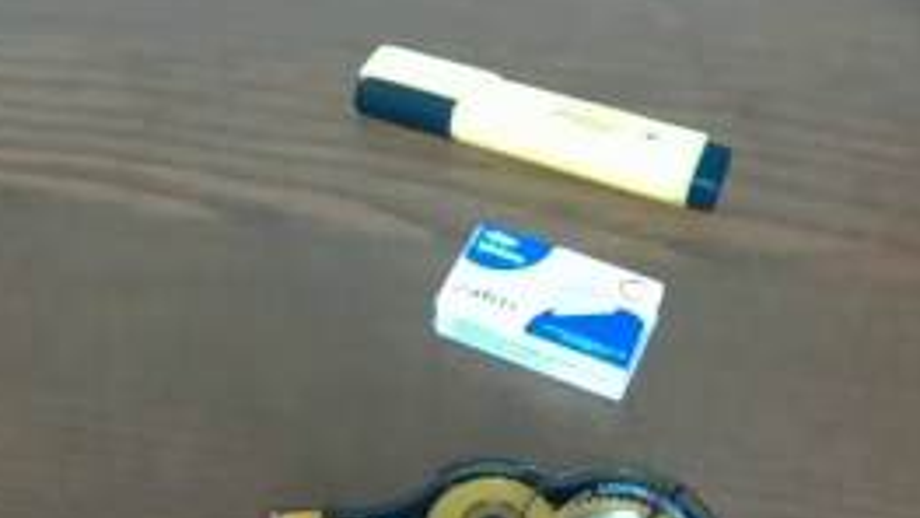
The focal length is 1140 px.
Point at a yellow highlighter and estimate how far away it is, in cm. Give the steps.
Pixel: (421, 92)
Opposite edges: (363, 75), (722, 178)
Apparent size = √((722 - 363)² + (178 - 75)²) = 373 px
Actual size ≈ 11.4 cm
Distance = focal length × actual size / apparent size = 1140 × 11.4 / 373 = 34.8 cm
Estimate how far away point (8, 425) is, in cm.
27.3
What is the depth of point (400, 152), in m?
0.352
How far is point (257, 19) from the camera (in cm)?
40.1
